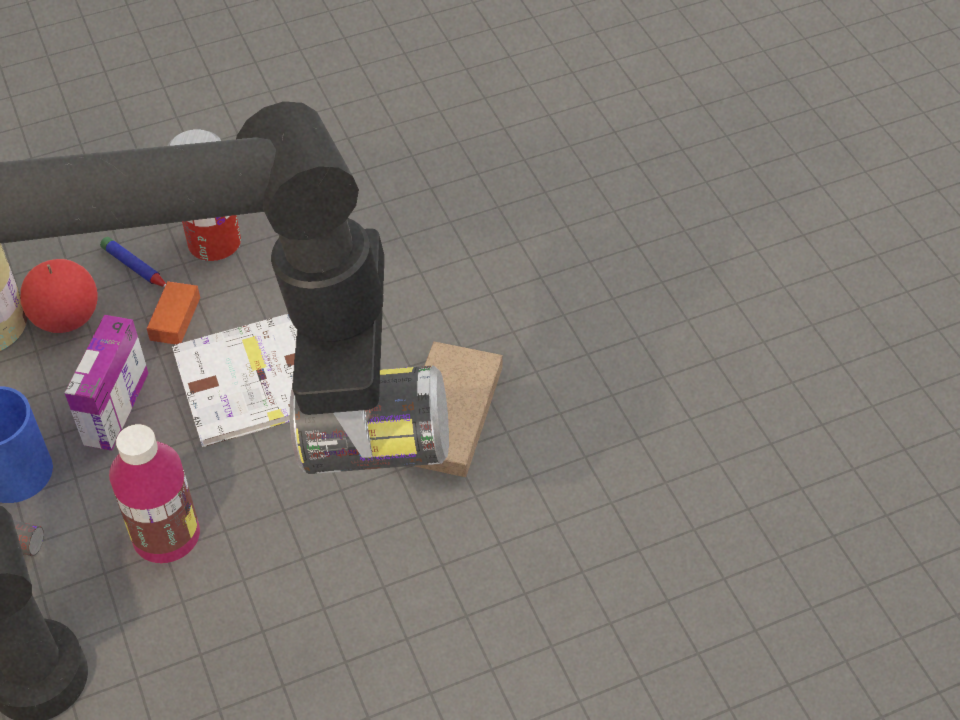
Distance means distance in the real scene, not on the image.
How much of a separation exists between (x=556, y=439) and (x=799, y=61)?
59.1cm

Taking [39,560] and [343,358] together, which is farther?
[39,560]

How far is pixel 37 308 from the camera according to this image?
1391 millimetres

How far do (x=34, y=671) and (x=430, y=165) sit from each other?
676mm

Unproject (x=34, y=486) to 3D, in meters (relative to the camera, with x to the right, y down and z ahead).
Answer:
(-0.389, 0.110, 1.311)

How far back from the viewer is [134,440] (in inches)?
46.58

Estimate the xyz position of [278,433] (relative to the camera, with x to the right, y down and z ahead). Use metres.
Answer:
(-0.182, 0.066, 1.357)

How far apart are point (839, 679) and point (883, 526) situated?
15.5 centimetres

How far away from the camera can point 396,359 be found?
1.409 meters

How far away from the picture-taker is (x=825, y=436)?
1.348 metres

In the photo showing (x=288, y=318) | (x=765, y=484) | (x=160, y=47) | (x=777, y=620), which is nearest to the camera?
(x=777, y=620)

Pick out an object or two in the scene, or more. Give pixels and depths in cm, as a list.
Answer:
- bottle (153, 496): 119.9 cm
- can (391, 427): 109.6 cm

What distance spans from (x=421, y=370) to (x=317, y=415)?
3.30 inches

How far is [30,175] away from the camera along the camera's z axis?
83.8 centimetres

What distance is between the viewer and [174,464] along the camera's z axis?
1.211m

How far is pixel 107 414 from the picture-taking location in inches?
52.02

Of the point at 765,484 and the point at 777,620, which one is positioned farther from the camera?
the point at 765,484

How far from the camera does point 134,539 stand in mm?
1256
